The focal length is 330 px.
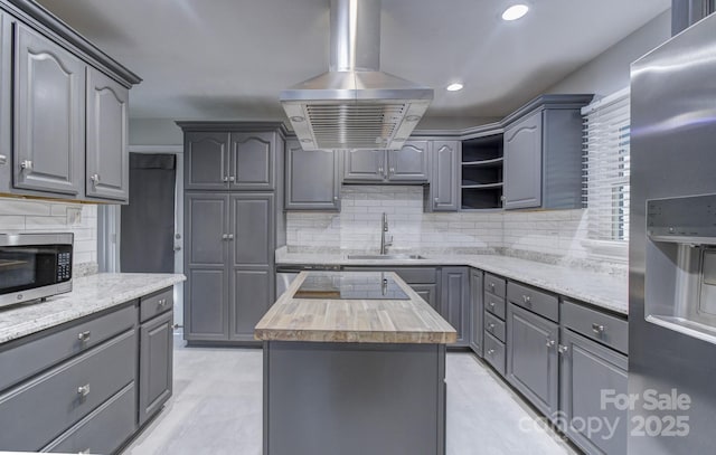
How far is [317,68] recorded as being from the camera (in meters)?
2.73

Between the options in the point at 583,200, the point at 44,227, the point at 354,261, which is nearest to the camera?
the point at 44,227

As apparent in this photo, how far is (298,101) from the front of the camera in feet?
4.78

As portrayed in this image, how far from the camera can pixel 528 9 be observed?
6.38ft

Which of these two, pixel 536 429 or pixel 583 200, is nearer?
pixel 536 429

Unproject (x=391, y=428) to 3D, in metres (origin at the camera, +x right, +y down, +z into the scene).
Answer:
(0.12, 0.75, 1.21)

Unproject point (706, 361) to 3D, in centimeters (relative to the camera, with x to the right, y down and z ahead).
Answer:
(97, 37, 91)

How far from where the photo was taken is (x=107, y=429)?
160 cm

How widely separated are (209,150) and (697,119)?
3436 mm

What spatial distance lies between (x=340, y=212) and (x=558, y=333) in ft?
8.30

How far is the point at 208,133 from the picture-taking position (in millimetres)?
3279

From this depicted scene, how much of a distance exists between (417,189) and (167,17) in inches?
110

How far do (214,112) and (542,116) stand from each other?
3.40 metres

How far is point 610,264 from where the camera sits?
229 centimetres

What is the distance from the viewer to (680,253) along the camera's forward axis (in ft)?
3.32

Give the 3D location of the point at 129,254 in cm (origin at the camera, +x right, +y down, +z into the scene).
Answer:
(-276, 32, 394)

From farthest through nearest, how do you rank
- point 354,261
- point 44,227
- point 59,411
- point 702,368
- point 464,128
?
point 464,128 → point 354,261 → point 44,227 → point 59,411 → point 702,368

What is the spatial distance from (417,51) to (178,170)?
10.2 feet

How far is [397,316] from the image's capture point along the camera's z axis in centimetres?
127

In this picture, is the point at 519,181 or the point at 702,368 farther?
the point at 519,181

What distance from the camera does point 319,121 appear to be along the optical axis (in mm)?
1684

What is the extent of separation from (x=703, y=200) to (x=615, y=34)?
196cm

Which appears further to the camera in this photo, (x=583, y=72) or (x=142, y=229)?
(x=142, y=229)
